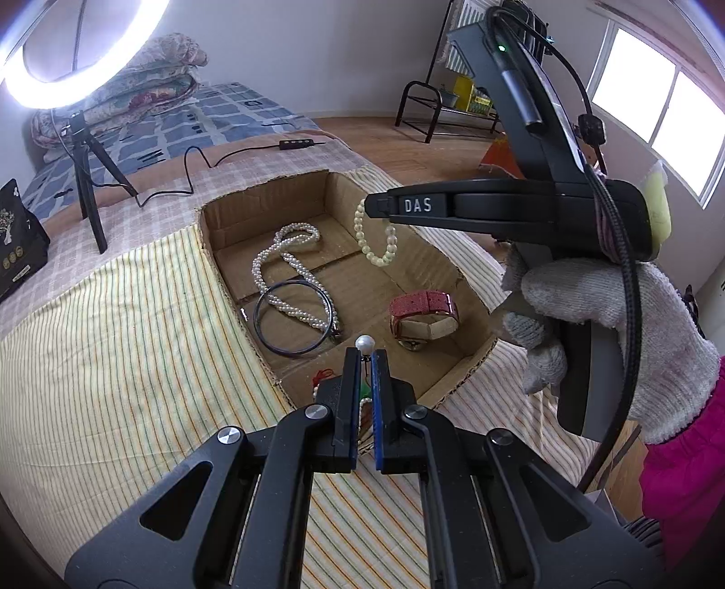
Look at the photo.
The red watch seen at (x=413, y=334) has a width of 5.6 cm.
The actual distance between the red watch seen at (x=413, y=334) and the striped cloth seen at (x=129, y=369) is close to 26.2 cm.
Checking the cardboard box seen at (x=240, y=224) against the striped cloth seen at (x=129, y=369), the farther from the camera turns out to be the cardboard box.
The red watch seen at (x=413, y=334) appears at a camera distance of 23.9 cm.
